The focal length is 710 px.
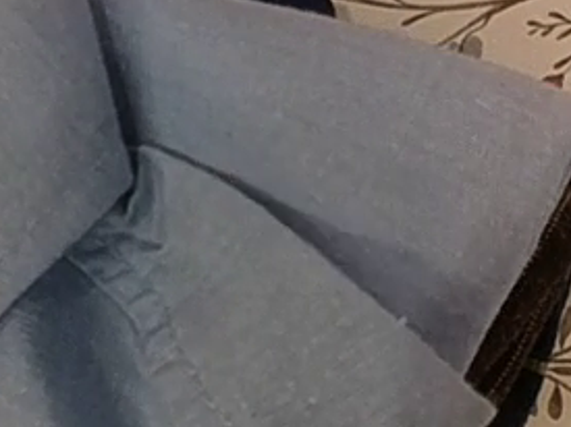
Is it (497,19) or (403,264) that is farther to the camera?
(497,19)

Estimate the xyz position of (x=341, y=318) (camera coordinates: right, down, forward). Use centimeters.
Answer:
(0.7, 1.2, 8.1)

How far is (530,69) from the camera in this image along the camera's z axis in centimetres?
19.0

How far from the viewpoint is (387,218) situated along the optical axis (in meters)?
0.087

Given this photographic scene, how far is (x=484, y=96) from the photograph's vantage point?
0.084 m

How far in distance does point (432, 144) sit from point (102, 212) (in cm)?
4.6

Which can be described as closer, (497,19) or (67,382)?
(67,382)

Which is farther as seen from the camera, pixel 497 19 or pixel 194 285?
pixel 497 19

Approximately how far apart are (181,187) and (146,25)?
2.4 cm

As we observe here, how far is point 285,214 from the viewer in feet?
0.297

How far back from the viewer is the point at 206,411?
84 mm

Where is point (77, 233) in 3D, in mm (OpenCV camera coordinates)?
(-28, 3, 93)

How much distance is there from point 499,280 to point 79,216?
0.179ft

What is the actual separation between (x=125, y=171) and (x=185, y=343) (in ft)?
0.083

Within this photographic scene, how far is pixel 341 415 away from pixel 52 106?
5.5 centimetres

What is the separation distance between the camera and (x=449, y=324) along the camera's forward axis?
84 millimetres

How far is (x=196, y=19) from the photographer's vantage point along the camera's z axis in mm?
94

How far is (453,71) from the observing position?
86mm

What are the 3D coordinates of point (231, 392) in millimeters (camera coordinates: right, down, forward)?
(-6, 22, 83)

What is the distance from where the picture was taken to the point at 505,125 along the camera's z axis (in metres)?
0.083
